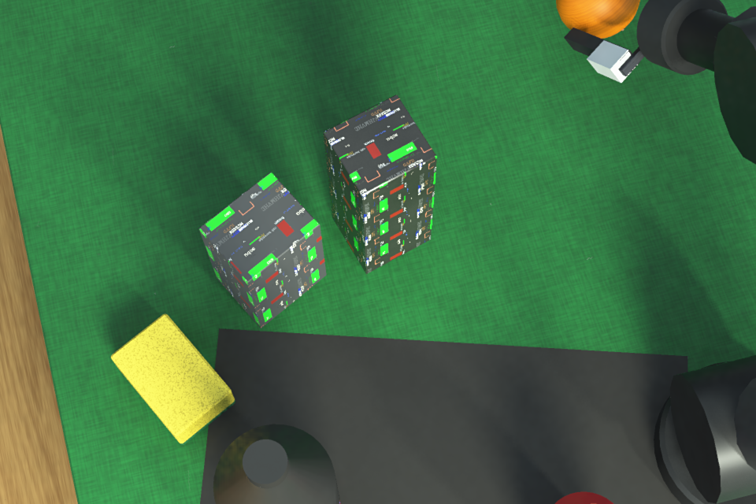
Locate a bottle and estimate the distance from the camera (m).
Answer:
(276,469), 0.905 m

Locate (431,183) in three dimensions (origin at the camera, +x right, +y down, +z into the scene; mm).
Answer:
(45, -58, 1165)

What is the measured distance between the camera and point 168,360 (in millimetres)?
1213

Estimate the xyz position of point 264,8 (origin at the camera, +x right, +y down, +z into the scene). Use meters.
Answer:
(-0.114, -0.247, 1.384)

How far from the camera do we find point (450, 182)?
1315 mm

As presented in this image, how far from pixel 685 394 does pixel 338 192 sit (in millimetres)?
343

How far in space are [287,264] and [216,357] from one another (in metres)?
0.133

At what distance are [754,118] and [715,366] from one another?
0.698 ft

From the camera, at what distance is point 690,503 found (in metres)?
1.182

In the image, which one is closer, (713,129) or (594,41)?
(594,41)

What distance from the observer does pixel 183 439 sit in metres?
1.213

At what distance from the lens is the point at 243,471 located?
932mm

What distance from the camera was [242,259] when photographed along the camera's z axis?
3.778 feet

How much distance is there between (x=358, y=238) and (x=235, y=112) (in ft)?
0.701

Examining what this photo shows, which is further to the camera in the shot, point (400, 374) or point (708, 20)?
point (400, 374)

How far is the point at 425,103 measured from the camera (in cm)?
134.5

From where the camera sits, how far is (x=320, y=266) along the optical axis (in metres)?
1.249

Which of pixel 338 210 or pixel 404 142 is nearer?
pixel 404 142
